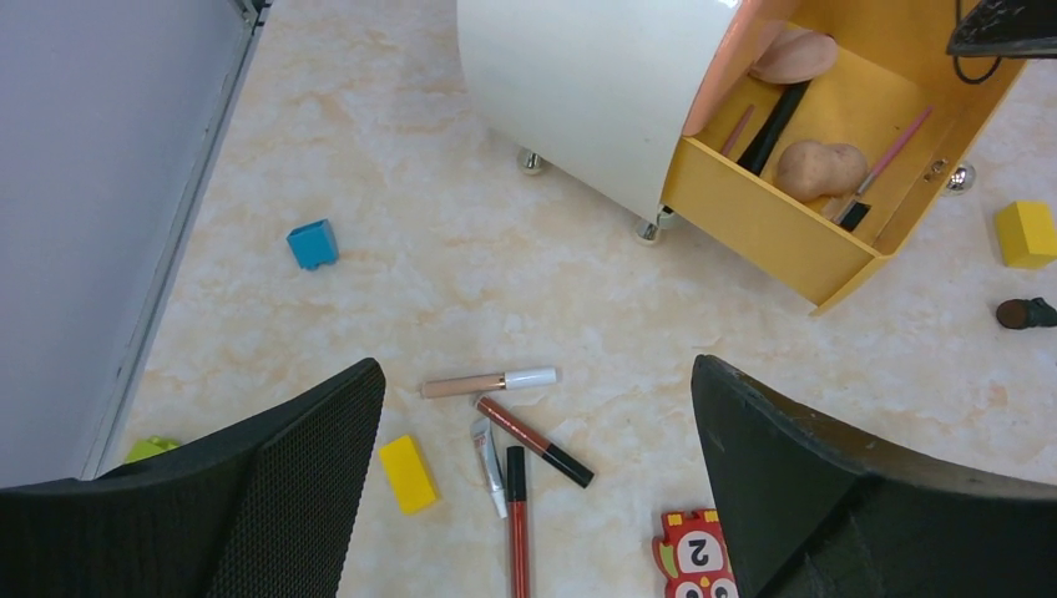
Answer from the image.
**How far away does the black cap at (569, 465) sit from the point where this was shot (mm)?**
385 mm

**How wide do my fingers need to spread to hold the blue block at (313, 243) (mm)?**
35 mm

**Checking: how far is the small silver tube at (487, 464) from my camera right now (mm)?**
390 mm

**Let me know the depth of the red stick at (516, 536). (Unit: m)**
0.370 m

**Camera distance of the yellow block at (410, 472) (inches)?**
14.8 in

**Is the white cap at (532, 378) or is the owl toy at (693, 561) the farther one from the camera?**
the white cap

